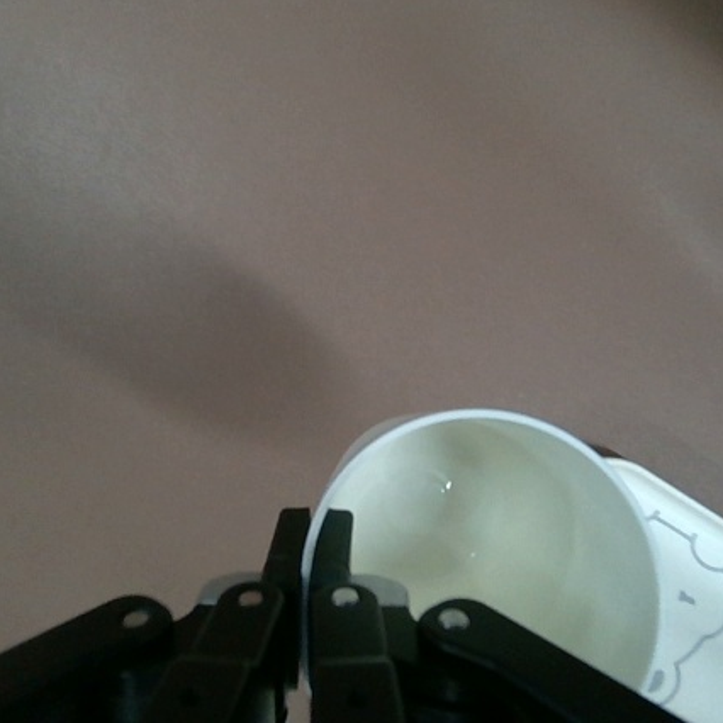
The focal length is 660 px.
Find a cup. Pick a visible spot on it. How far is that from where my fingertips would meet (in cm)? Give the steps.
Where the fingertips would meet: pixel (313, 571), depth ≈ 16.4 cm
Cup: pixel (487, 506), depth ≈ 19.5 cm
Forward = object depth - fingertip depth = 19.5 - 16.4 = 3.1 cm
Right of the fingertips ≈ 5.0 cm
Down from the fingertips ≈ -0.8 cm
Straight-line distance = √(forward² + right² + down²) = √(3.1² + 5.0² + (-0.8)²) = 5.9 cm
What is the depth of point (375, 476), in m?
0.205
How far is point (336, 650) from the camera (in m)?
0.098
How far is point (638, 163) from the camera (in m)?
0.326
